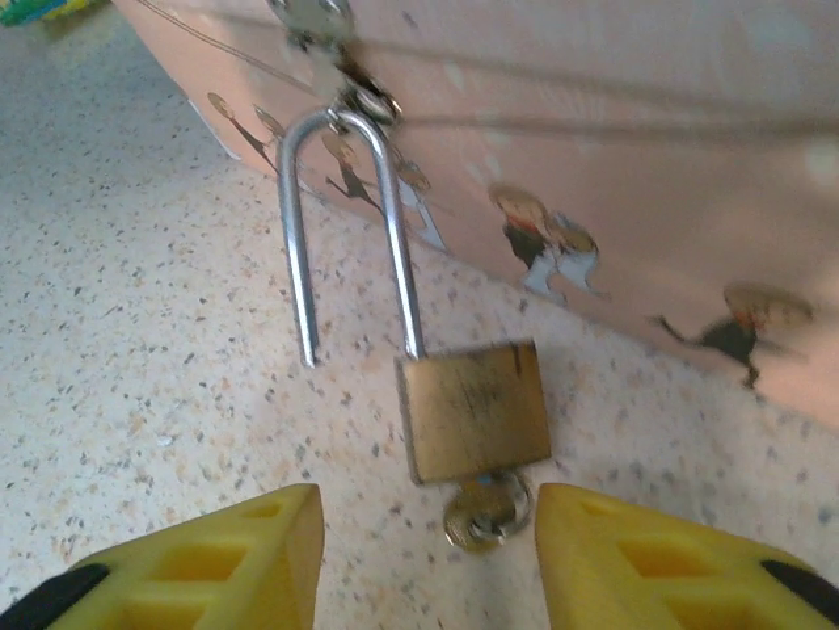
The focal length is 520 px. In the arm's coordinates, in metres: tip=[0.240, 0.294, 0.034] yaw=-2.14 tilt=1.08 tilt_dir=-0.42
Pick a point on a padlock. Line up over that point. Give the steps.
Padlock: pixel (473, 410)
Spot straight below the gripper: (453, 533)
Gap right in the picture ≈ 0.009 m
Gap up in the picture ≈ 0.019 m
Picture right, in the arm's axes = (cos(yaw), sin(yaw)) = (cos(-2.14), sin(-2.14)) = (-0.539, -0.842)
Picture up, in the arm's axes = (-sin(yaw), cos(yaw)) = (0.842, -0.539)
Move = gap right × picture right + gap up × picture up = 0.009 × (-0.539, -0.842) + 0.019 × (0.842, -0.539) = (0.011, -0.018) m
New position = tip + move = (0.240, 0.294) + (0.011, -0.018) = (0.251, 0.276) m
Distance to move = √(0.011² + (-0.018)²) = 0.021 m
Lined up before moving (within 0.02 m)? 0.021 ≥ 0.02, so no
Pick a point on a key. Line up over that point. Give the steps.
Key: pixel (484, 508)
Spot straight below the gripper: (453, 533)
Gap right in the picture ≈ 0.007 m
Gap up in the picture ≈ 0.004 m
Picture right, in the arm's axes = (cos(yaw), sin(yaw)) = (cos(-2.14), sin(-2.14)) = (-0.539, -0.842)
Picture up, in the arm's axes = (-sin(yaw), cos(yaw)) = (0.842, -0.539)
Move = gap right × picture right + gap up × picture up = 0.007 × (-0.539, -0.842) + 0.004 × (0.842, -0.539) = (0.000, -0.008) m
New position = tip + move = (0.240, 0.294) + (0.000, -0.008) = (0.240, 0.286) m
Distance to move = √(0.000² + (-0.008)²) = 0.008 m
Lined up before moving (within 0.02 m)? 0.008 < 0.02, so yes
